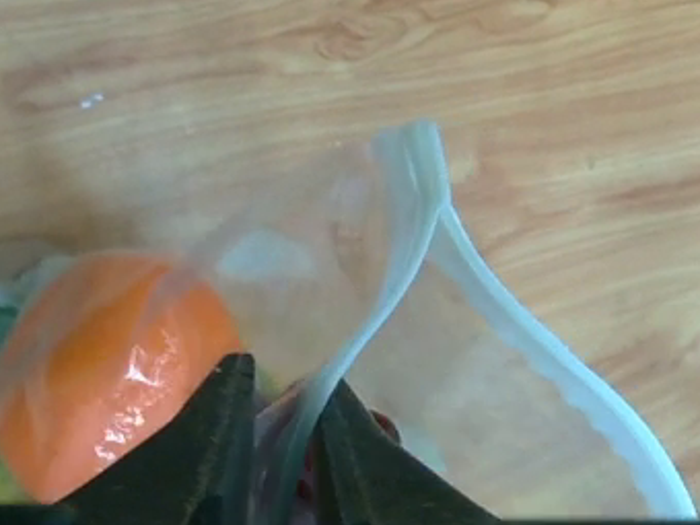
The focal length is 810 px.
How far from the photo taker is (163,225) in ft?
1.060

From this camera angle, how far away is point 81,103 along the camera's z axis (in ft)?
0.977

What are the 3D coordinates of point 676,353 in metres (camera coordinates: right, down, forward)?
(0.196, 0.055, 0.500)

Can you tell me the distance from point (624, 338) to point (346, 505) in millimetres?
421

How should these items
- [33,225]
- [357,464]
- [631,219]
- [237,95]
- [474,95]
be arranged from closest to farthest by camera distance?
1. [357,464]
2. [33,225]
3. [237,95]
4. [474,95]
5. [631,219]

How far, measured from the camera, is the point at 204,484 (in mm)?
88

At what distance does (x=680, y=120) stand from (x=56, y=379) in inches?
15.33

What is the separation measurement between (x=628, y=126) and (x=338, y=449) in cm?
38.6

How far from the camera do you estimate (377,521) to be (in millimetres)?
78

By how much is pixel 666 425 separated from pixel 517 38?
26.3 cm

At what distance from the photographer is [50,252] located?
302mm

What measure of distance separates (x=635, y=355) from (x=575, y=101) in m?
0.157

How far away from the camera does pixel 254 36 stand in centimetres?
32.8

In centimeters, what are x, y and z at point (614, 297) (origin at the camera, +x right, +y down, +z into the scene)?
(14.7, 2.0, 46.3)

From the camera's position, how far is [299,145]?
0.347m

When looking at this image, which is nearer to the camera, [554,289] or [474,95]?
[474,95]

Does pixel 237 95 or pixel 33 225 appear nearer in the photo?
pixel 33 225

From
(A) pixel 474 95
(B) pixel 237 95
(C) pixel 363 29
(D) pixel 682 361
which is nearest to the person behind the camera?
(B) pixel 237 95

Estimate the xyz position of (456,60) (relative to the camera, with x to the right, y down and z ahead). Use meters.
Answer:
(0.048, -0.093, 0.380)

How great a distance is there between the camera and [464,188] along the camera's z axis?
1.298ft

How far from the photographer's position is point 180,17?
31.1 cm

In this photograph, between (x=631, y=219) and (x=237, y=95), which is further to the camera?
(x=631, y=219)

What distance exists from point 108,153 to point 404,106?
0.137 metres
